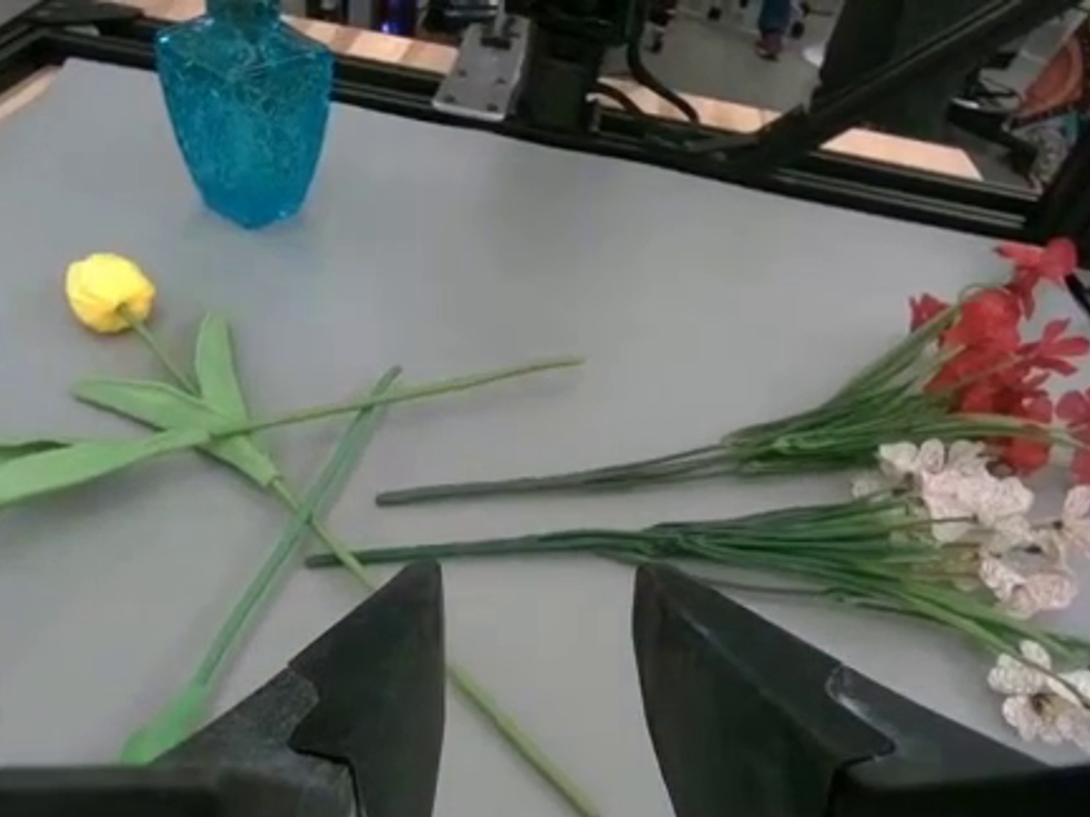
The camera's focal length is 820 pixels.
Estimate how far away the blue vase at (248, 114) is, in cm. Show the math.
Actual size ≈ 8.1 cm
Opposite edges: (170, 114), (326, 114)
Apparent size = 326 − 170 = 156 px
Distance = focal length × actual size / apparent size = 820 × 8.1 / 156 = 42.6 cm
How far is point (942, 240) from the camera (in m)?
0.560
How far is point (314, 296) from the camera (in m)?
0.418
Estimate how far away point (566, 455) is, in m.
0.359
